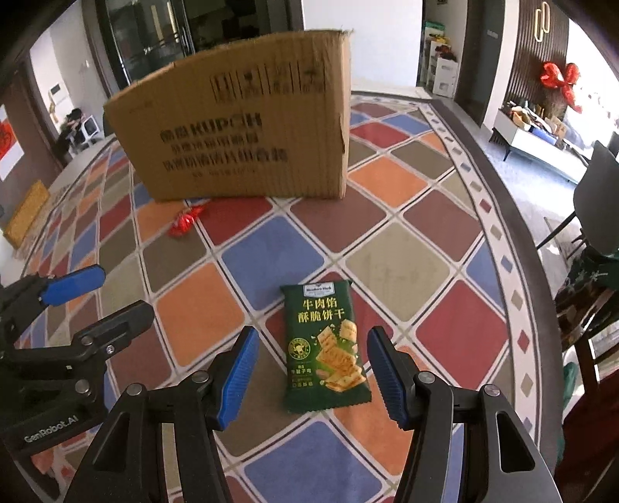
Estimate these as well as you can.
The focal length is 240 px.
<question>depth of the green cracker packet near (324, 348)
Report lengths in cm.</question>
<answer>Its depth is about 14.2 centimetres.</answer>
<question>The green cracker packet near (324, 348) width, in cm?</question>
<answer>Close to 4.4 centimetres.</answer>
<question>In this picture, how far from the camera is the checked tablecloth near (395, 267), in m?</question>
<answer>The checked tablecloth near (395, 267) sits about 0.180 metres away.</answer>
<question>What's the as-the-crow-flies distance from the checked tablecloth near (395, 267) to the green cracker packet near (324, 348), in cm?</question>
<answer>About 8.5 centimetres, straight-line.</answer>
